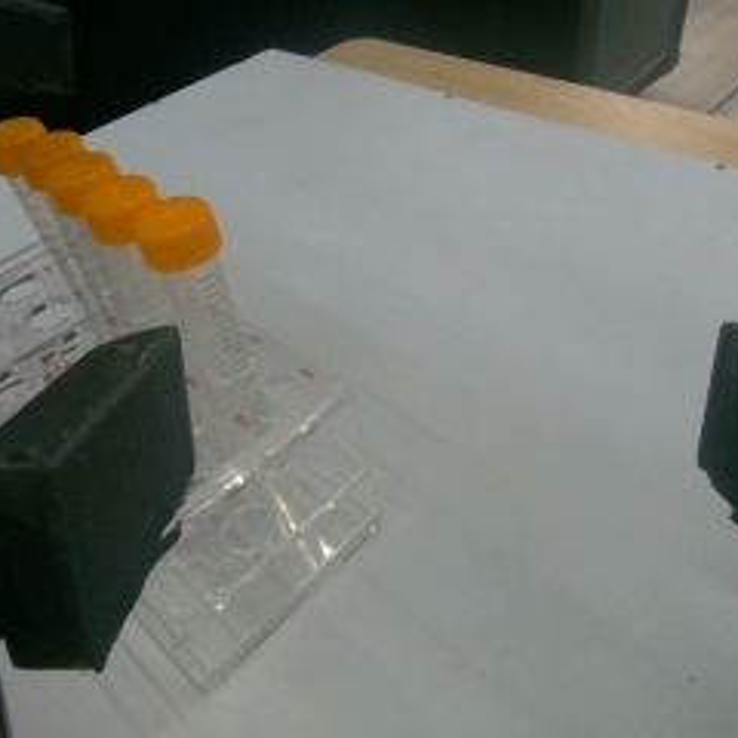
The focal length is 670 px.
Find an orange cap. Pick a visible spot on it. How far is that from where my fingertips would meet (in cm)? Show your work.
Where the fingertips would meet: at (452, 407), depth ≈ 11.2 cm
Orange cap: at (176, 226), depth ≈ 16.7 cm
Ahead = object depth − fingertip depth = 16.7 − 11.2 = 5.5 cm
Right of the fingertips ≈ -6.4 cm
Down from the fingertips ≈ -4.2 cm
Distance = √(ahead² + right² + down²) = √(5.5² + (-6.4)² + (-4.2)²) = 9.4 cm
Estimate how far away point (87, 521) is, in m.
0.071
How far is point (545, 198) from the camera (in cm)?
38.0
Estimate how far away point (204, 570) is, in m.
0.215
